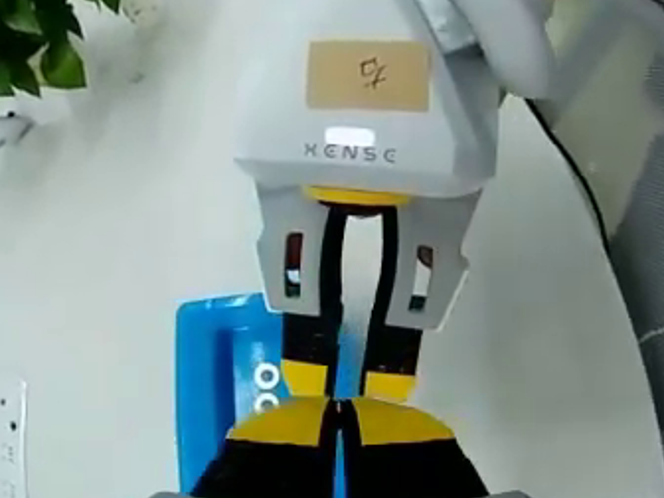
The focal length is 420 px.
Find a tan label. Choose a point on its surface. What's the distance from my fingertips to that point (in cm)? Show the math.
Where the fingertips would meet: at (349, 405), depth ≈ 11.6 cm
Tan label: at (352, 74), depth ≈ 8.2 cm
Forward = object depth - fingertip depth = 8.2 - 11.6 = -3.4 cm
Right of the fingertips ≈ 0.0 cm
Down from the fingertips ≈ -8.6 cm
Total distance = √(forward² + right² + down²) = √((-3.4)² + 0.0² + (-8.6)²) = 9.2 cm
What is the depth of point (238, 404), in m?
0.291
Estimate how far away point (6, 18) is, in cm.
31.4
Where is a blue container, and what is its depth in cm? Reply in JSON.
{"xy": [230, 336], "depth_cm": 32.0}
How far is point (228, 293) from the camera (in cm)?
34.4
